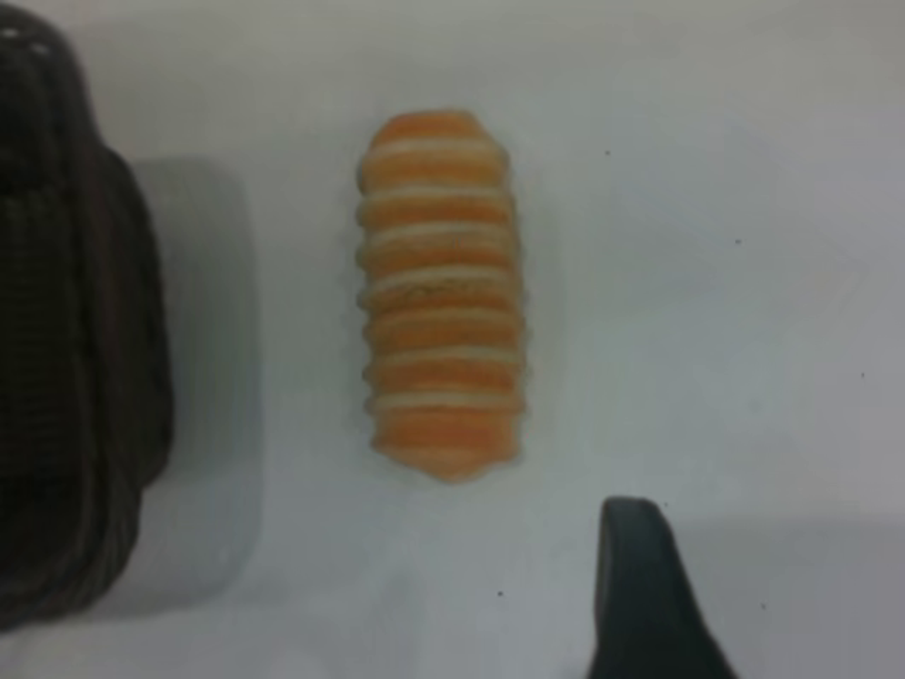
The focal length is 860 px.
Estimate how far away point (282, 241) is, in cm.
37.8
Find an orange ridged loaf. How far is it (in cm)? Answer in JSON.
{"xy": [439, 255], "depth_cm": 31.8}
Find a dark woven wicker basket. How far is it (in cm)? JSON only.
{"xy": [86, 395], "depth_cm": 25.5}
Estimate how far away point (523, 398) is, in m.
0.324
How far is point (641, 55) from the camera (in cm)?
37.3
